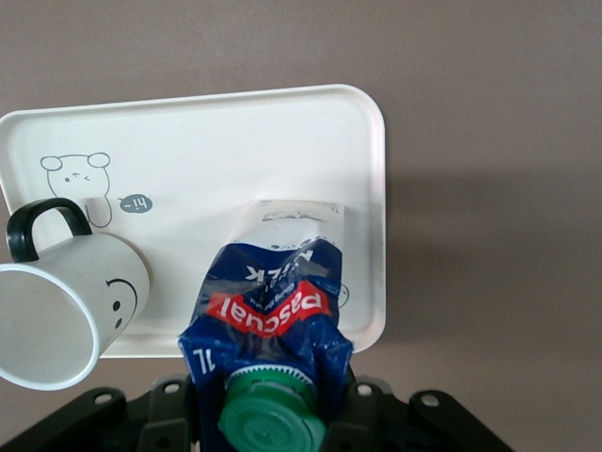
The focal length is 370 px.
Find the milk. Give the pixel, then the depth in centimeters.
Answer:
(268, 326), 13.3 centimeters

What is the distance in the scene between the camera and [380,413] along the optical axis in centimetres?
10.9

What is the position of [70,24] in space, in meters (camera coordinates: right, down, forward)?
(-0.170, -0.148, 0.263)

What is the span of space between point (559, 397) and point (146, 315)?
38.0 centimetres

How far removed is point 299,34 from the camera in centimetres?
25.5

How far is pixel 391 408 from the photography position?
0.112 meters

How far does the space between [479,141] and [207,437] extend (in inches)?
10.14

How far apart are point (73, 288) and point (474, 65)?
0.307 m

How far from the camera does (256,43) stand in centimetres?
25.9

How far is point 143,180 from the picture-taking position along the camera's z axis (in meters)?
0.290

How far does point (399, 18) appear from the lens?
249 millimetres

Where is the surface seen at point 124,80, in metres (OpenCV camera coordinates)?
(-0.134, -0.110, 0.271)

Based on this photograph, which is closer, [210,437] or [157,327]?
[210,437]

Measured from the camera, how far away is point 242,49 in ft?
0.855

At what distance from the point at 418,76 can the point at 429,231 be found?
4.58 inches

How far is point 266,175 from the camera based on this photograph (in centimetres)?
28.4

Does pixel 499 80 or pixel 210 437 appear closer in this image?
pixel 210 437

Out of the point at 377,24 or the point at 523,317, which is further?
the point at 523,317
